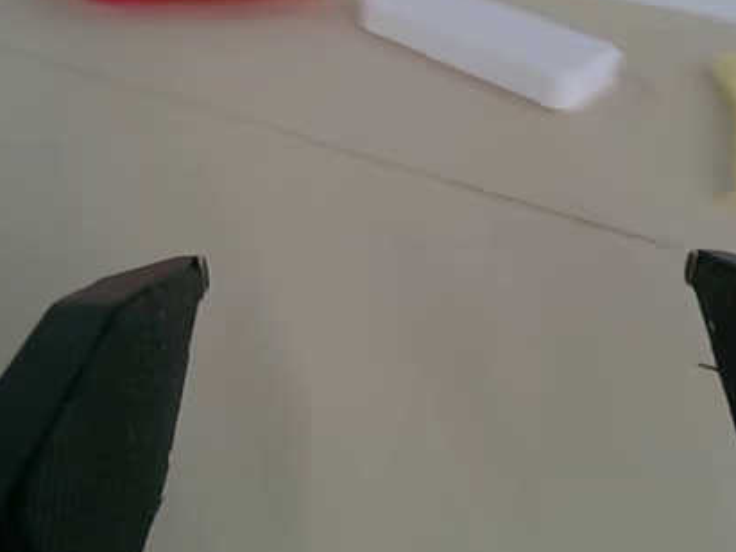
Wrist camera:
please estimate depth for the spot at (x=133, y=509)
[A] 44 mm
[B] 78 mm
[B] 78 mm

Is the spot at (x=147, y=301) at a shallower depth than the spot at (x=445, y=172)?
[A] Yes
[B] No
[A] Yes

The spot at (x=351, y=163) — depth?
[A] 408 mm
[B] 632 mm
[A] 408 mm

How distant is the spot at (x=147, y=301) from the spot at (x=495, y=65)?
[A] 452 mm
[B] 840 mm
[A] 452 mm

Which one's further back, the spot at (x=387, y=187) or the spot at (x=495, y=65)?
[A] the spot at (x=387, y=187)
[B] the spot at (x=495, y=65)
[B] the spot at (x=495, y=65)

Distance from the spot at (x=133, y=509) to the spot at (x=445, y=172)?
[A] 1600 mm
[B] 744 mm
[C] 161 mm
[D] 346 mm
[D] 346 mm

Where along the depth axis is the spot at (x=530, y=83), counting from the camera?
[A] 267 mm
[B] 480 mm
[B] 480 mm

